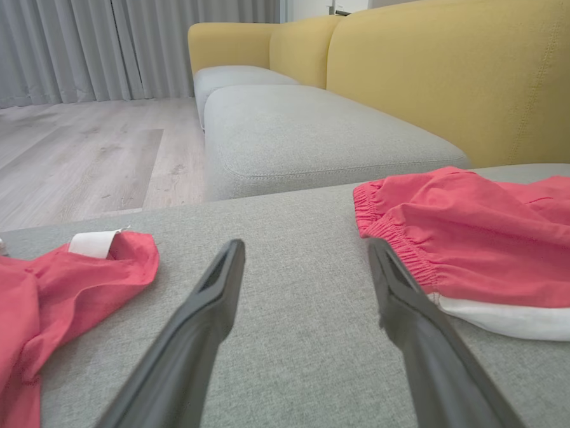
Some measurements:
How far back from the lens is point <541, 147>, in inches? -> It's 25.0 in away.
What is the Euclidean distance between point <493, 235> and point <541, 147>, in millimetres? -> About 614 mm, straight-line.
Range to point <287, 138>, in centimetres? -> I'd estimate 65.0 cm.
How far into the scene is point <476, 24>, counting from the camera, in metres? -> About 0.695 m from the camera.
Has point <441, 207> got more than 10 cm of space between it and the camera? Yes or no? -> Yes.
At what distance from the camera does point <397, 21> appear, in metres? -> Depth: 0.990 m.
